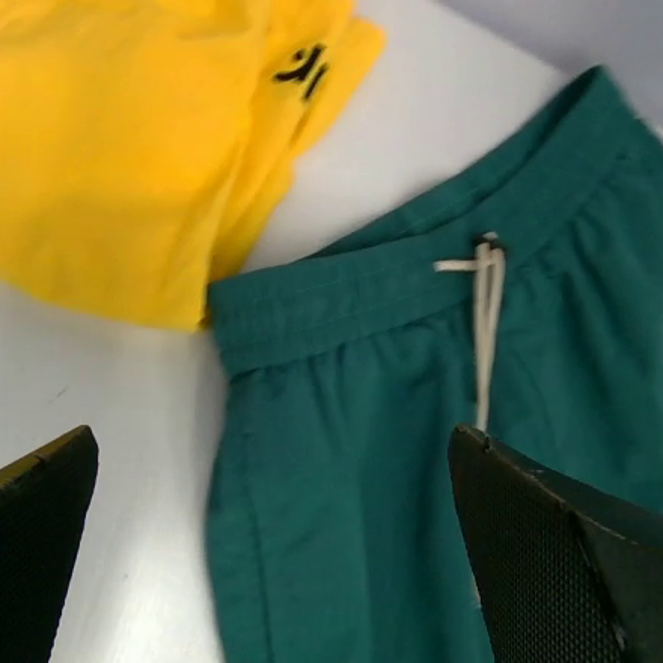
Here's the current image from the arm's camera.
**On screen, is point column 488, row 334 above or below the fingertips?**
above

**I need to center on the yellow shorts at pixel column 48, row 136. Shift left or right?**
left

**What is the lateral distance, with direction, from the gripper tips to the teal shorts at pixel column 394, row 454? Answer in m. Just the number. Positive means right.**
0.067

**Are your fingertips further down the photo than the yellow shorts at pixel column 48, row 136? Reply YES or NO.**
YES

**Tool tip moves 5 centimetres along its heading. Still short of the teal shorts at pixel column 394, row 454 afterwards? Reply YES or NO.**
YES

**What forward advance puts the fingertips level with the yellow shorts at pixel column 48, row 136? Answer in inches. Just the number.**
7.0

